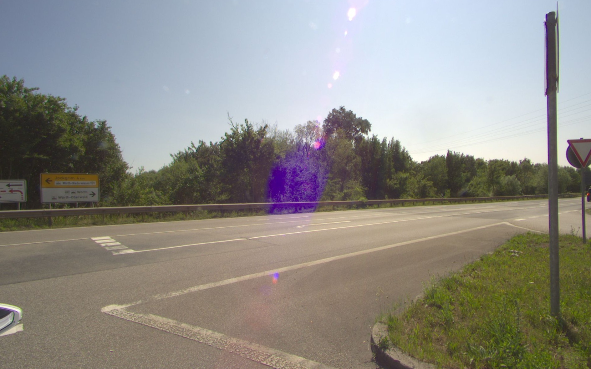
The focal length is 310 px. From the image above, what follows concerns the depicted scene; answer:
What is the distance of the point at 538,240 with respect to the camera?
875cm

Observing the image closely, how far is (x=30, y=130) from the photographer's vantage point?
53.4ft

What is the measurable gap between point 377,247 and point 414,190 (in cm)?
4864

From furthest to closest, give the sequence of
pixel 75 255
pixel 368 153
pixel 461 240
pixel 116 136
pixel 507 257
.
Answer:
pixel 368 153 > pixel 116 136 > pixel 461 240 > pixel 75 255 > pixel 507 257

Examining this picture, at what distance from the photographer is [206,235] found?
10.8 meters

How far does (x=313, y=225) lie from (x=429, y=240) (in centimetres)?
544

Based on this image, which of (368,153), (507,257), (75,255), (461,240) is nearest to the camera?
(507,257)

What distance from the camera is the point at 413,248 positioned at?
824 cm

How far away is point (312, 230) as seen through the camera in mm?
12085

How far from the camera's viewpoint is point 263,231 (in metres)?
11.9

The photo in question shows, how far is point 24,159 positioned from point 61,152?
1854 mm

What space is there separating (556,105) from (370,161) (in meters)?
50.8

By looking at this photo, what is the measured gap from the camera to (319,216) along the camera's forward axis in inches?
751

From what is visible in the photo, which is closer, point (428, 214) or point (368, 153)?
point (428, 214)

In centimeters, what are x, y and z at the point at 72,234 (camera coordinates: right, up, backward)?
(-777, -168, -1063)

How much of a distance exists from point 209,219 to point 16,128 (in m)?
9.88

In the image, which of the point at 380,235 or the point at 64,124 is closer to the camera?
the point at 380,235

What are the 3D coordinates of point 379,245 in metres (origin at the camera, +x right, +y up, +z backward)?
(2.38, -1.66, -8.64)

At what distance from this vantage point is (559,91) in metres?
3.13

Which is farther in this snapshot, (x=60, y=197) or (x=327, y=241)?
(x=60, y=197)

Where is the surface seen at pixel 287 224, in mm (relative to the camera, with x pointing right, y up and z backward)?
(-364, -1837, -14796)

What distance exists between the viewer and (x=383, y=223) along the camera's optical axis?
15.3m

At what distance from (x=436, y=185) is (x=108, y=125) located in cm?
5943
